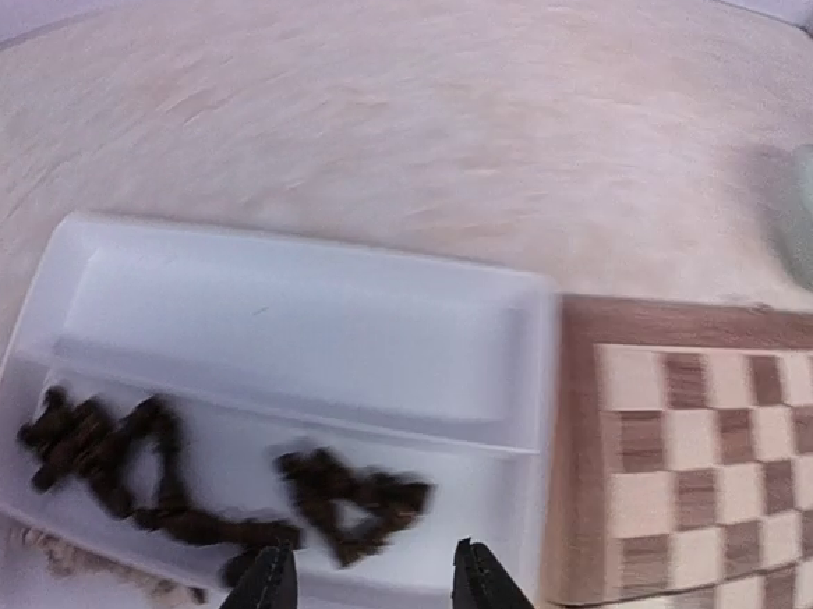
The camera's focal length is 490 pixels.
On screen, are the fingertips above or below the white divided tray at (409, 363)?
below
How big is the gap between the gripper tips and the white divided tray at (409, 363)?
15.1 cm
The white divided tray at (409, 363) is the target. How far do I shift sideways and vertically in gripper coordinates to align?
1.9 cm right; 3.7 cm down
